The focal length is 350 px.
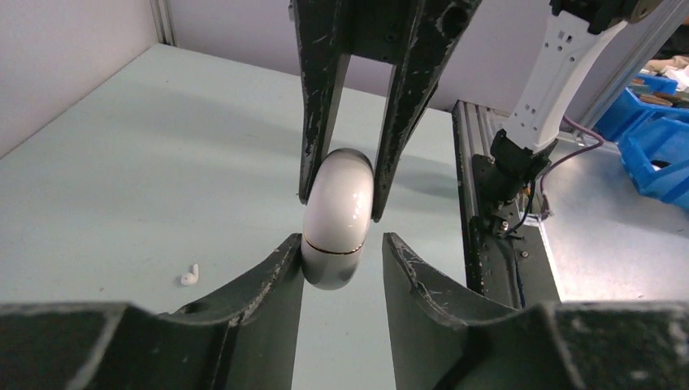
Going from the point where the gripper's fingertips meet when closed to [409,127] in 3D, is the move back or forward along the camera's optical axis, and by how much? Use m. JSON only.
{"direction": "back", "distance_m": 0.020}

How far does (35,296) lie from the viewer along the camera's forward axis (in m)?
0.390

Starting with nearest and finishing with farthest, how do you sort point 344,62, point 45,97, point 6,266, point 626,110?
point 344,62 < point 6,266 < point 45,97 < point 626,110

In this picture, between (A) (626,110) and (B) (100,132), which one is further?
(A) (626,110)

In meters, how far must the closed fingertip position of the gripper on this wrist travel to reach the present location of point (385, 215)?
0.425

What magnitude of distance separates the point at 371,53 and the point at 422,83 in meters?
0.052

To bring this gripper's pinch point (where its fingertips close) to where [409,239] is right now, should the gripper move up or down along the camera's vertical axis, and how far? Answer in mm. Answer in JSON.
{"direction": "down", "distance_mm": 49}

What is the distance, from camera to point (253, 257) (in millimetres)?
473

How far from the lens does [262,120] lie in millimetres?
681

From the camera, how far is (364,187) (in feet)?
0.405

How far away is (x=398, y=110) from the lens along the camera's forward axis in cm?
12.5

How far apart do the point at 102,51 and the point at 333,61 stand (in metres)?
0.762

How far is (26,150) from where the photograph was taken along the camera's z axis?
1.740 ft

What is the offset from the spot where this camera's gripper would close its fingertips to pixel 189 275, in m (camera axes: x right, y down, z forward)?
(-0.194, 0.080, 0.284)

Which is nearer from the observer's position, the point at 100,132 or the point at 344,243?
the point at 344,243

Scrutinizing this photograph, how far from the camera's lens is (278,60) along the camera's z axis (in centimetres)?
86.3

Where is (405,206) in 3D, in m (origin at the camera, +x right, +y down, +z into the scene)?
(0.098, 0.019, 0.590)

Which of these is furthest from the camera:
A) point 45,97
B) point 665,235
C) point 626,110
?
point 626,110

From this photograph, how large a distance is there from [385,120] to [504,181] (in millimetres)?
520

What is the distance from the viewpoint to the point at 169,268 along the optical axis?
44.1cm

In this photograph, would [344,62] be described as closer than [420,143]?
Yes

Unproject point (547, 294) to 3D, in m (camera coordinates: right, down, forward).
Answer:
(0.291, 0.144, 0.505)

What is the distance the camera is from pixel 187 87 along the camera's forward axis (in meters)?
0.714

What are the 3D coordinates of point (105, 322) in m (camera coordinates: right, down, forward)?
(-0.023, 0.012, 0.032)

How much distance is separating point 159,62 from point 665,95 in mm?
1220

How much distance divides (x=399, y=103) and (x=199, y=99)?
0.670 meters

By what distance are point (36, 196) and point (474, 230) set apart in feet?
2.121
